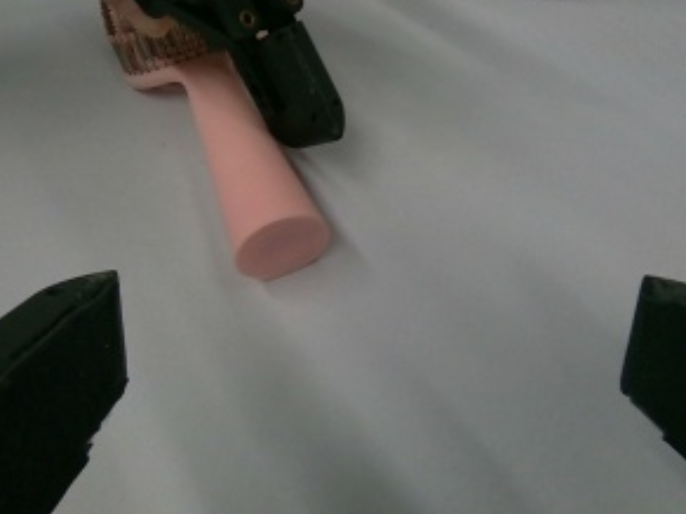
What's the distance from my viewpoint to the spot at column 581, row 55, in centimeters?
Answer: Approximately 21.8 cm.
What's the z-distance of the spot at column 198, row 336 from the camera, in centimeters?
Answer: Maybe 15.9 cm.
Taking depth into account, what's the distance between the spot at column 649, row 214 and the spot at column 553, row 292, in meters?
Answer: Somewhere around 0.046 m.
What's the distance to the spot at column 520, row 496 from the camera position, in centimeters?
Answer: Roughly 12.7 cm.
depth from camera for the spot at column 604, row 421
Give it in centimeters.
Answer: It's roughly 13.5 cm from the lens.
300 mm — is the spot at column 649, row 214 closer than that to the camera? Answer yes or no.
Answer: yes
